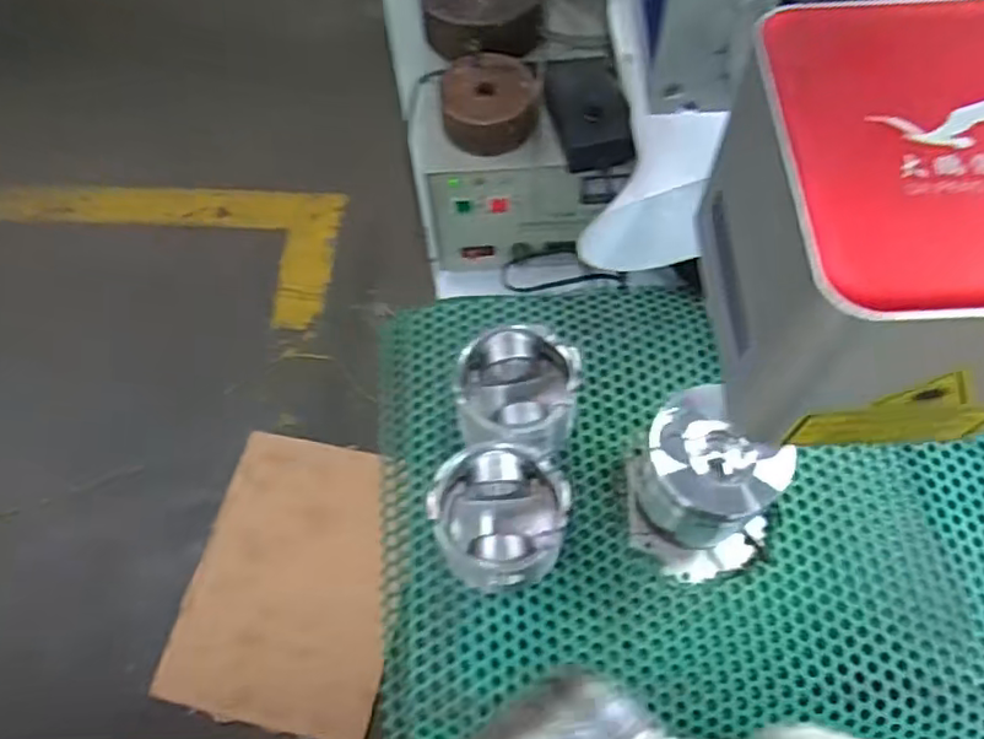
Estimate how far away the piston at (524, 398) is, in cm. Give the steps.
Opposite edges: (536, 325), (537, 449)
Physical size ≈ 9.7 cm
Apparent size = √((537 - 536)² + (449 - 325)²) = 124 px
Focal length ≈ 740 px
Depth = focal length · physical size / apparent size = 740 · 9.7 / 124 = 57.9 cm
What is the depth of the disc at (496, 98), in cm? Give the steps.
Opposite edges: (490, 52), (490, 156)
Physical size ≈ 8.0 cm
Apparent size = 156 - 52 = 104 px
Depth = focal length · physical size / apparent size = 740 · 8.0 / 104 = 56.9 cm
